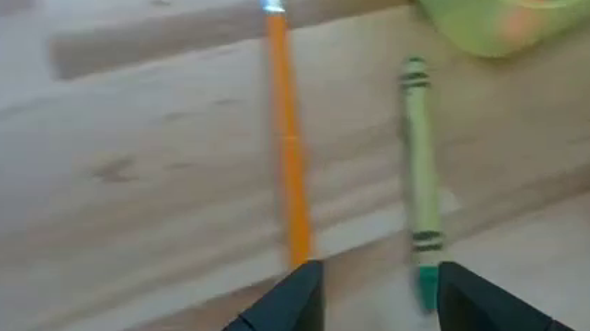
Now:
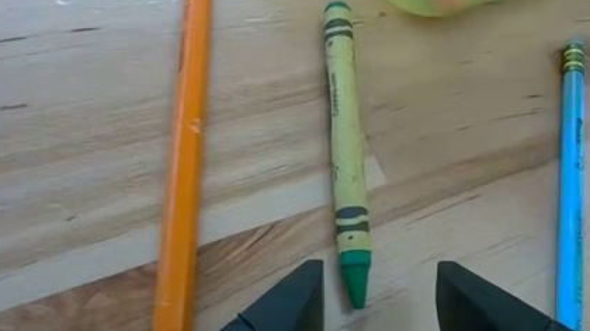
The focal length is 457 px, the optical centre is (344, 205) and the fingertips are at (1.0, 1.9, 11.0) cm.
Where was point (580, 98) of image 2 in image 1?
out of view
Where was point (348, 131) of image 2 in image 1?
[423, 167]
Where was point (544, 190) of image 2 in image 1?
out of view
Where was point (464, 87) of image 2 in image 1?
[532, 117]
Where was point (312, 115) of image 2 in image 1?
[394, 155]
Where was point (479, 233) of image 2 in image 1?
[545, 248]
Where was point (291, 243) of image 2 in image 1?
[380, 261]
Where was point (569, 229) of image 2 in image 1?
out of view
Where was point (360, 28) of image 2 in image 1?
[436, 74]
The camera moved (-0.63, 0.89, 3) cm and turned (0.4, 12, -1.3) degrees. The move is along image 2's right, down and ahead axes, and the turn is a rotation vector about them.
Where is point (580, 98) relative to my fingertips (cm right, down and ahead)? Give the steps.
In image 1: out of view, so can't triangulate
Depth by eye ≈ 16.5 cm
Right of the camera = (x - centre x) · depth / focal length = (580 - 344) · 16.5 / 457 = 8.5 cm
Down from the camera = (y - centre y) · depth / focal length = (98 - 205) · 16.5 / 457 = -3.9 cm
Offset = (right, down, depth) - fingertips = (8.5, -3.9, 16.5) - (1.0, 1.9, 11.0) = (7.5, -5.8, 5.5) cm
Between the fingers? no
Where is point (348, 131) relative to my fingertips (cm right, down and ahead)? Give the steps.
In image 1: (423, 167)
Lens distortion: small
With the camera's turn undone = (423, 167) rotated by (-0.4, -12, 1.3) degrees = (327, 171)
Parallax in y = 171 - 131 = 40 px
Pixels from centre = 171 - 205 = -34 px
Depth = (focal length · move down - pixels from centre · move ahead) / parallax = (457 · 0.89 - (-34) · 3) / 40 = (406.73 - (-102)) / 40 = 508.73 / 40 = 12.7 cm
Right of the camera = (x - centre x) · depth / focal length = (348 - 344) · 12.7 / 457 = 0.1 cm
Down from the camera = (y - centre y) · depth / focal length = (131 - 205) · 12.7 / 457 = -2.1 cm
Offset = (right, down, depth) - fingertips = (0.1, -2.1, 12.7) - (1.0, 1.9, 11.0) = (-0.9, -4.0, 1.7) cm
Between the fingers? no
